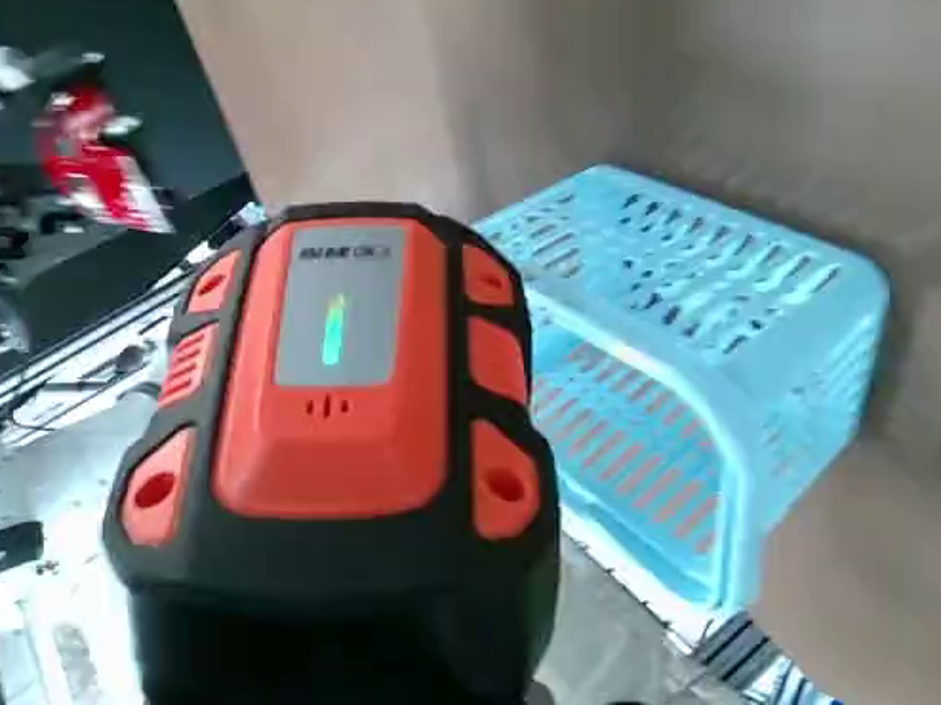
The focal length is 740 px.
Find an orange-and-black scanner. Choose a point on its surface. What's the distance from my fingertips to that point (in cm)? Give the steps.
Where the fingertips would meet: pixel (363, 631), depth ≈ 15.6 cm
Orange-and-black scanner: pixel (332, 517), depth ≈ 9.8 cm
Forward = object depth - fingertip depth = 9.8 - 15.6 = -5.8 cm
Right of the fingertips ≈ -0.1 cm
Down from the fingertips ≈ -3.5 cm
Total distance = √(forward² + right² + down²) = √((-5.8)² + (-0.1)² + (-3.5)²) = 6.8 cm
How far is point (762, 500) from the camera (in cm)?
38.8
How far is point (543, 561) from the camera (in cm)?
10.0
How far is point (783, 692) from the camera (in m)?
1.426
